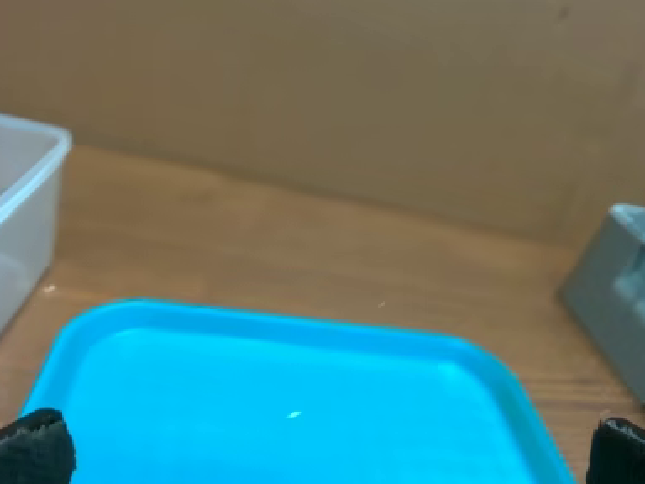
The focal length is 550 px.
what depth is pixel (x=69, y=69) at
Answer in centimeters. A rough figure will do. The photo places pixel (x=69, y=69) at a depth of 56 centimetres.
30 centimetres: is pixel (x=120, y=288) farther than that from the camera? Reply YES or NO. YES.
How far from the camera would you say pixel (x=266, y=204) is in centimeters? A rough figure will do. From the lens, pixel (x=266, y=204) is about 58 centimetres away.
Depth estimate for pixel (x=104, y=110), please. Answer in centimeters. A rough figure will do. In camera coordinates, pixel (x=104, y=110) has a depth of 58 centimetres.
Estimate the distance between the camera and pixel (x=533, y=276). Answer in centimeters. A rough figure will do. Pixel (x=533, y=276) appears at a camera distance of 57 centimetres.
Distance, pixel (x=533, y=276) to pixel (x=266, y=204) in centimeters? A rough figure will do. The 3D distance between pixel (x=533, y=276) and pixel (x=266, y=204) comes to 29 centimetres.
